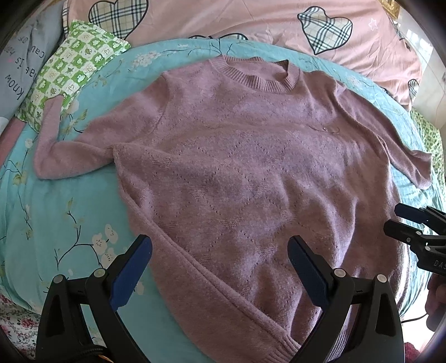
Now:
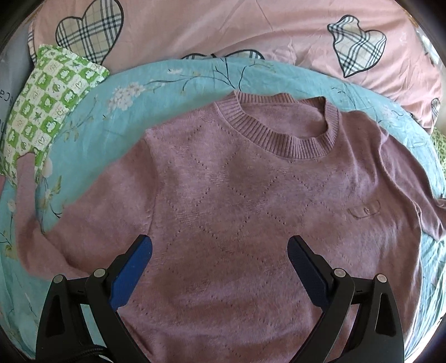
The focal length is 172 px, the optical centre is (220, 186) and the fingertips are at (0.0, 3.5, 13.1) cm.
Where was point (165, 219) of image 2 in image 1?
[171, 114]
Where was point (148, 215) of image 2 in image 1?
[160, 113]
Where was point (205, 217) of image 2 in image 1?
[198, 113]
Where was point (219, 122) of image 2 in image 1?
[211, 69]
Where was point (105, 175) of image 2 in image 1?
[130, 98]
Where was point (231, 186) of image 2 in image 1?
[216, 99]
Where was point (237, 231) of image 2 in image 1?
[220, 120]
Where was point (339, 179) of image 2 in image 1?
[295, 102]
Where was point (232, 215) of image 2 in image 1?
[216, 113]
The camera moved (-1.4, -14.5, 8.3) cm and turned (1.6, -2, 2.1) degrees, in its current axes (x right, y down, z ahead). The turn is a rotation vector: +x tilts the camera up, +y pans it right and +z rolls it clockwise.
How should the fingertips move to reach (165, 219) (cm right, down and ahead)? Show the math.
Match in image 1: (171, 114)
Lens distortion: too large to triangulate
Depth ≈ 18.1 cm
Right of the camera ≈ -6.1 cm
Down from the camera ≈ 3.7 cm
Offset = (right, down, depth) - fingertips = (-6.1, 3.7, 18.1) - (0.0, 3.5, 13.1) = (-6.1, 0.2, 5.0) cm
Would closing now pinch that exact spot? no
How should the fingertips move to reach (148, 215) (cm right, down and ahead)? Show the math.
Match in image 1: (160, 113)
Lens distortion: too large to triangulate
Depth ≈ 18.3 cm
Right of the camera ≈ -8.2 cm
Down from the camera ≈ 3.3 cm
Offset = (right, down, depth) - fingertips = (-8.2, 3.3, 18.3) - (0.0, 3.5, 13.1) = (-8.2, -0.2, 5.2) cm
Would closing now pinch that exact spot? no
